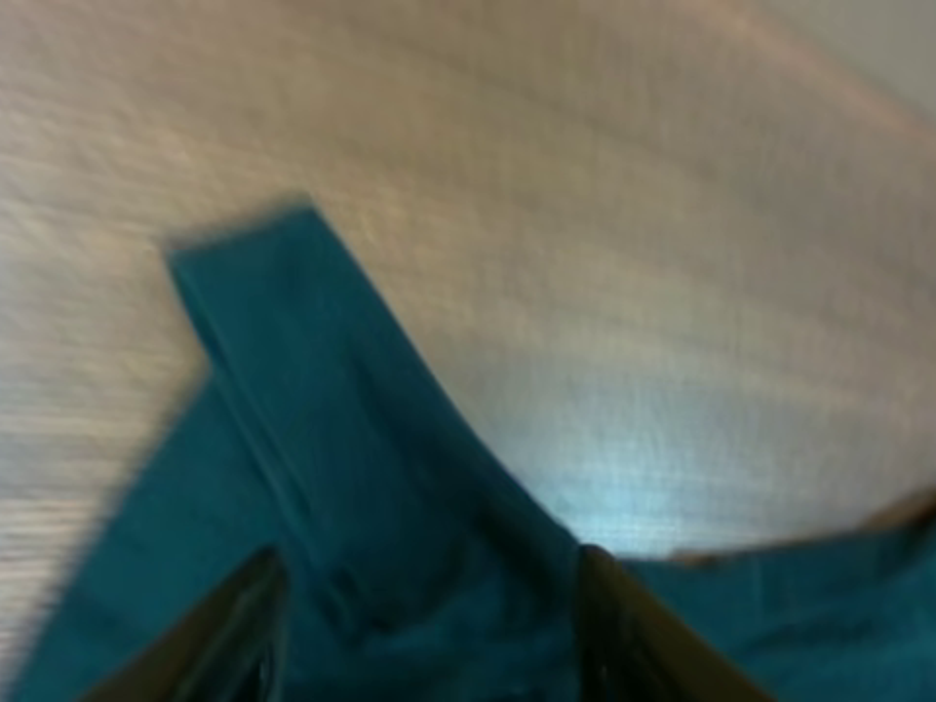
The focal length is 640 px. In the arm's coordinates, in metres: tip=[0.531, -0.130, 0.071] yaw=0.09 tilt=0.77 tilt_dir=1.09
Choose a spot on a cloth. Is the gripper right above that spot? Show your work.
Cloth: pixel (320, 459)
Going straight down, the gripper lands at: (292, 526)
Offset right in the picture ~ 0.007 m
Offset up in the picture ~ 0.016 m
Picture right, in the arm's axes = (cos(yaw), sin(yaw)) = (cos(0.09), sin(0.09)) = (0.996, 0.090)
Picture up, in the arm's axes = (-sin(yaw), cos(yaw)) = (-0.090, 0.996)
Move = offset right * picture right + offset up * picture up = 0.007 * (0.996, 0.090) + 0.016 * (-0.090, 0.996) = (0.006, 0.017) m
New position = tip + move = (0.531, -0.130) + (0.006, 0.017) = (0.537, -0.113) m
Length of the move = sqrt(0.006**2 + 0.017**2) = 0.018 m
Lined up (within 0.02 m)? 0.018 < 0.02, so yes
